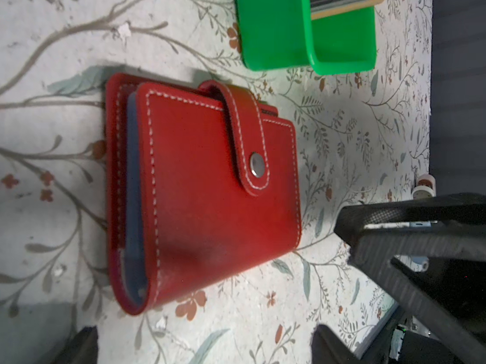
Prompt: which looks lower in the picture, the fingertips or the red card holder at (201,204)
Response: The fingertips are lower in the picture.

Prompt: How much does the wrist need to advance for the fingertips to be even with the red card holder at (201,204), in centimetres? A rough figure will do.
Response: The red card holder at (201,204): 3 cm.

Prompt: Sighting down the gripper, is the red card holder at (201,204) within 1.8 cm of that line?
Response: No

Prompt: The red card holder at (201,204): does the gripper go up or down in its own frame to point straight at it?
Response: It's up in the gripper's frame.

